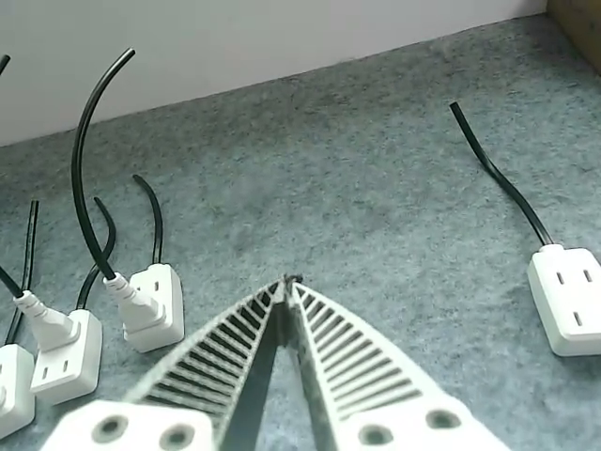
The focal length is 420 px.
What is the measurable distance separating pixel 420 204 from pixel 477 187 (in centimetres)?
3.9

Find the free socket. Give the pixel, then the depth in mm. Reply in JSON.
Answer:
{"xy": [565, 301], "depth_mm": 197}

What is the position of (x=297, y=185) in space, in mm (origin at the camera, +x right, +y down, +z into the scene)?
(-2, -30, 322)

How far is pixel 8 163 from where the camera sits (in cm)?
44.5

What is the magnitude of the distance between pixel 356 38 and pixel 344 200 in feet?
0.655

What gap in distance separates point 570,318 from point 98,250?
224mm

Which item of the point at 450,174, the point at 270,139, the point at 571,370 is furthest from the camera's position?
the point at 270,139

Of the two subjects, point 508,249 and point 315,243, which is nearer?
point 508,249

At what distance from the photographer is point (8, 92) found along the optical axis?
1.424ft

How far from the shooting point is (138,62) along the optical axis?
1.372 feet

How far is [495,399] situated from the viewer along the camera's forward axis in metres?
0.194

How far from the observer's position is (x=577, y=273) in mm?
204

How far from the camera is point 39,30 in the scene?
39.1 centimetres

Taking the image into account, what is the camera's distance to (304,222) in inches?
11.57

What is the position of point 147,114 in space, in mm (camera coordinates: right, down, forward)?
(-160, -117, 448)

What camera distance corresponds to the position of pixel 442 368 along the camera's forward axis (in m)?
0.208

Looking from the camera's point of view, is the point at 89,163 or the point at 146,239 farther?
the point at 89,163

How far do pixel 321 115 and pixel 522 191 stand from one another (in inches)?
7.04
